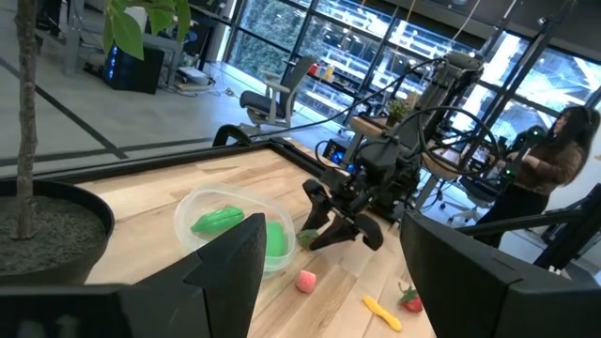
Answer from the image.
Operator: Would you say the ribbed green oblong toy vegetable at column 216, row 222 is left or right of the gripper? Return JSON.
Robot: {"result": "left"}
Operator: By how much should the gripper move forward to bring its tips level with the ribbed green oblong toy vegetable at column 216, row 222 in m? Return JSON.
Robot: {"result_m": 0.302}
